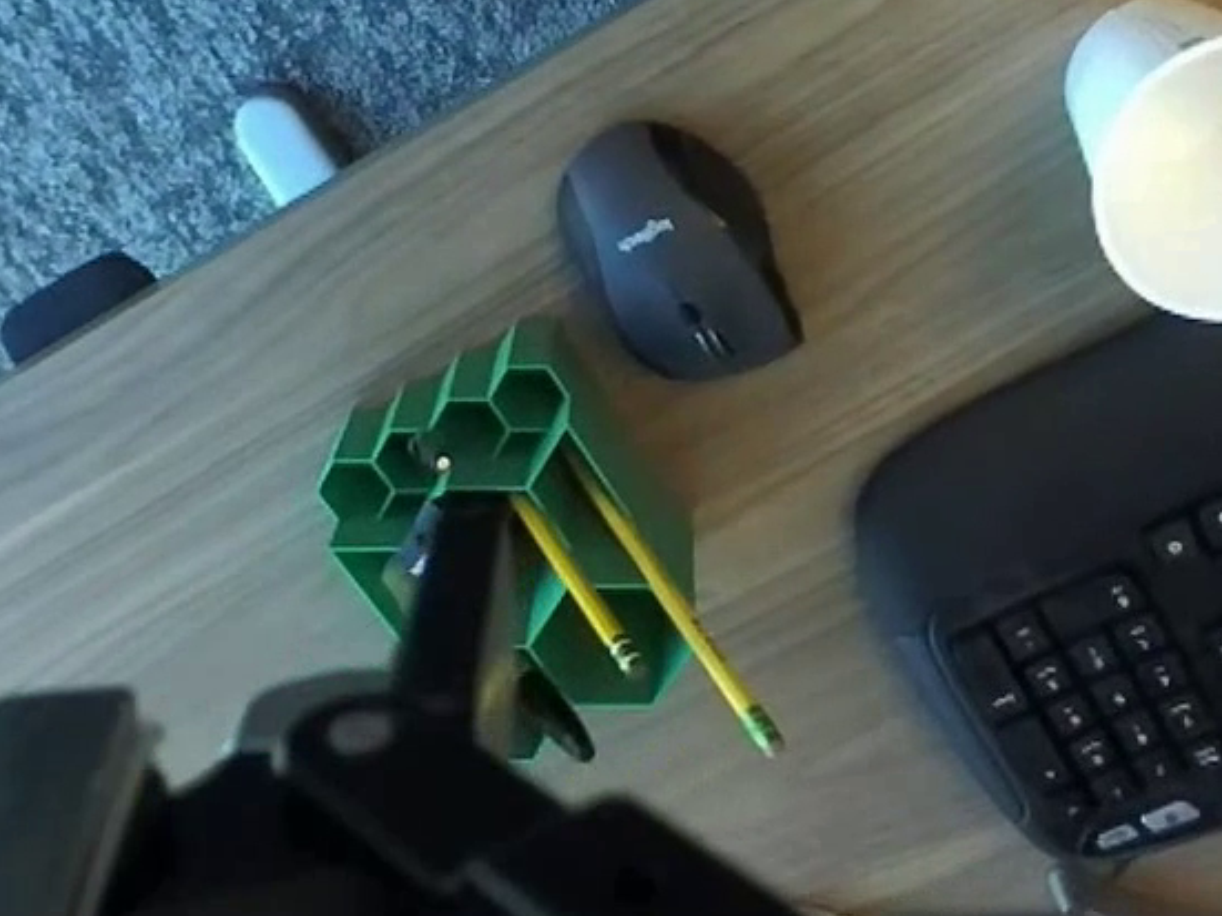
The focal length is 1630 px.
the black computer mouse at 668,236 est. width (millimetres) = 66
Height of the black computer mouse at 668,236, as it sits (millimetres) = 39
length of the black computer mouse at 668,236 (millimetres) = 96
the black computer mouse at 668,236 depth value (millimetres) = 556
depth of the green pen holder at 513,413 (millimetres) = 582
